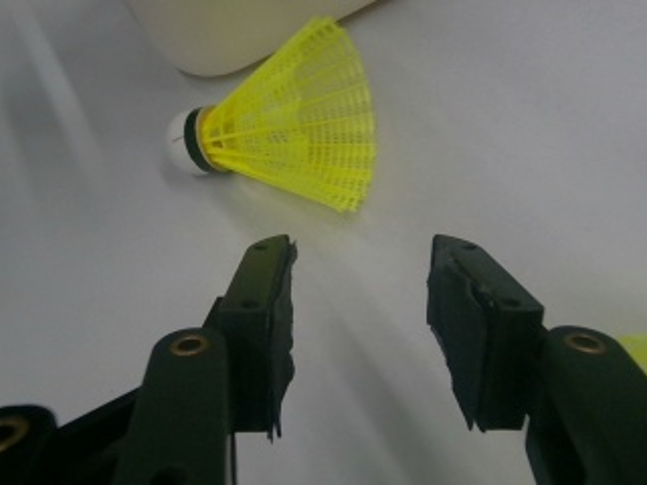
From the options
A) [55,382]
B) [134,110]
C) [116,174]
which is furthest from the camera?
[134,110]

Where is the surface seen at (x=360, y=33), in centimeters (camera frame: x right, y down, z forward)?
(1.9, -10.6, 22.1)

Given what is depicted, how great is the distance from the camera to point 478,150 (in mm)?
174

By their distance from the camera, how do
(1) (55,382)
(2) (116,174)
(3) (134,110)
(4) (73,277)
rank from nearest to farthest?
(1) (55,382), (4) (73,277), (2) (116,174), (3) (134,110)

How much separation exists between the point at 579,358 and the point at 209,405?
5.4 cm

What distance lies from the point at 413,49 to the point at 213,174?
0.113m

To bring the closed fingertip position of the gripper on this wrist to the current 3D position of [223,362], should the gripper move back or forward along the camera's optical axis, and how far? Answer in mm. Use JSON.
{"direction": "back", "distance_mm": 47}

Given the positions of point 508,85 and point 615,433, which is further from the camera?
point 508,85

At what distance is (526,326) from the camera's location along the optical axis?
0.236 ft

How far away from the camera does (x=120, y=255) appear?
172mm

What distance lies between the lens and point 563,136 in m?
0.172

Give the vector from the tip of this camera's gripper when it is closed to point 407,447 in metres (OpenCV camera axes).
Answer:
(0.015, 0.050, 0.012)

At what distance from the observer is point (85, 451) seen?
0.062m

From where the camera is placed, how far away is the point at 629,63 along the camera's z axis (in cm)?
18.7

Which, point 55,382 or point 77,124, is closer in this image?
point 55,382

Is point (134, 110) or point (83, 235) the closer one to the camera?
point (83, 235)

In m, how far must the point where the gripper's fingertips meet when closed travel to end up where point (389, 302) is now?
0.039

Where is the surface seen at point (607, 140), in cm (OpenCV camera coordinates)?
(10.9, -3.9, 16.8)

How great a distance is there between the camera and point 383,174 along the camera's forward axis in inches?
6.85

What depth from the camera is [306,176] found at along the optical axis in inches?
6.66

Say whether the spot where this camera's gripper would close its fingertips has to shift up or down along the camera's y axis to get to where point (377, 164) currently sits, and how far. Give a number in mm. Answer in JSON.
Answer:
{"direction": "up", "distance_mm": 40}

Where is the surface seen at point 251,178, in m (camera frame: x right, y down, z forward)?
(-0.030, -0.026, 0.182)

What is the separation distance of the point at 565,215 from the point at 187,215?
0.142m

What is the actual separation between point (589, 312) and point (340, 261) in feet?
0.266

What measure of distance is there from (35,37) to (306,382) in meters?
0.267

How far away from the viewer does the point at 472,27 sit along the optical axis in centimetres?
21.3
